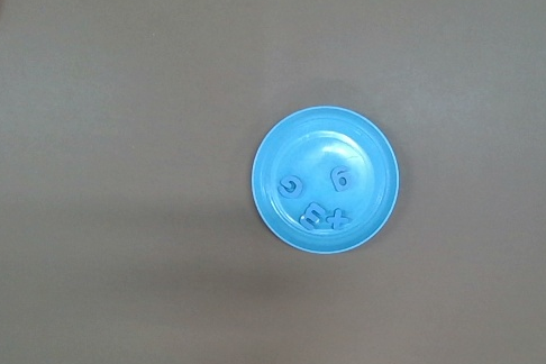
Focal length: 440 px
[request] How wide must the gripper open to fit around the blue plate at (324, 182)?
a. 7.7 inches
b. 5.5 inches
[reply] a. 7.7 inches
